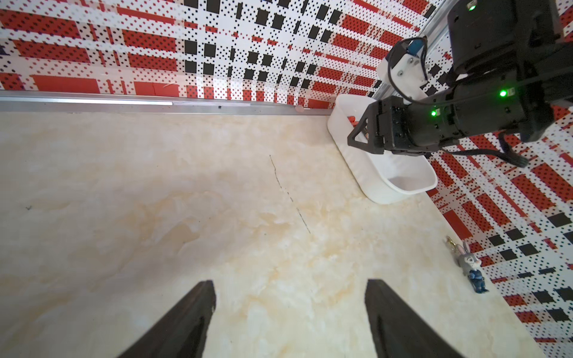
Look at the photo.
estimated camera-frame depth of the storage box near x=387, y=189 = 37 centimetres
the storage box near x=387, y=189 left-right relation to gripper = right
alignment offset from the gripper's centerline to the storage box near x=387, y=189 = 18 centimetres to the right, 10 centimetres down
